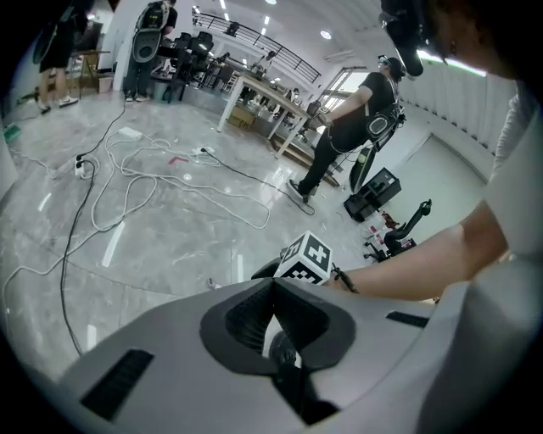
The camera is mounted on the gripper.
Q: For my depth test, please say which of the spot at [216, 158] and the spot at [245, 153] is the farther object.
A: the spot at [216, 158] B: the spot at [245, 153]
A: B
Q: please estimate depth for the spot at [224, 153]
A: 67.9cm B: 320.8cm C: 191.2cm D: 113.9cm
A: D
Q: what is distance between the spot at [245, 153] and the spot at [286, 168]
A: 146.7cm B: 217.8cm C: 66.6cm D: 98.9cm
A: C
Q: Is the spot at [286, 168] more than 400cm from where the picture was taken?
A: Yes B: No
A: B
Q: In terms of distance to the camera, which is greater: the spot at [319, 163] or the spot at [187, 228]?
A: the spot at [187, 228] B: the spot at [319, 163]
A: B
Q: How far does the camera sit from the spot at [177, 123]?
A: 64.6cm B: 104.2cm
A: B
